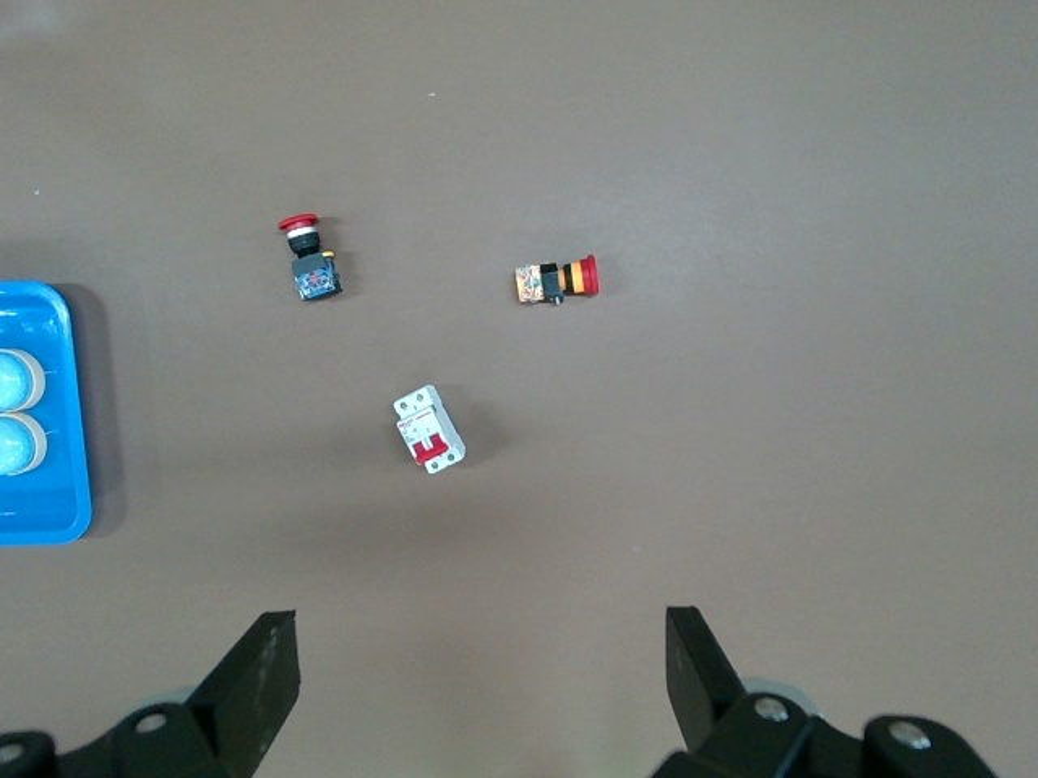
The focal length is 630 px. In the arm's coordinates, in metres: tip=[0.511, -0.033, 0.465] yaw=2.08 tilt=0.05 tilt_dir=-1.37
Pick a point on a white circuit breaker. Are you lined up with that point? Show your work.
White circuit breaker: at (430, 436)
Where the gripper would land: (530, 403)
Offset right in the picture ≈ -0.089 m
Offset up in the picture ≈ -0.021 m
Picture right, in the arm's axes = (cos(yaw), sin(yaw)) = (cos(2.08), sin(2.08)) = (-0.487, 0.873)
Picture up, in the arm's axes = (-sin(yaw), cos(yaw)) = (-0.873, -0.487)
Move = offset right × picture right + offset up × picture up = -0.089 × (-0.487, 0.873) + (-0.021) × (-0.873, -0.487) = (0.062, -0.067) m
Target = tip + move = (0.511, -0.033) + (0.062, -0.067) = (0.573, -0.100) m
Distance to move = √(0.062² + (-0.067)²) = 0.091 m
Lined up (within 0.02 m)? 0.091 ≥ 0.02, so no
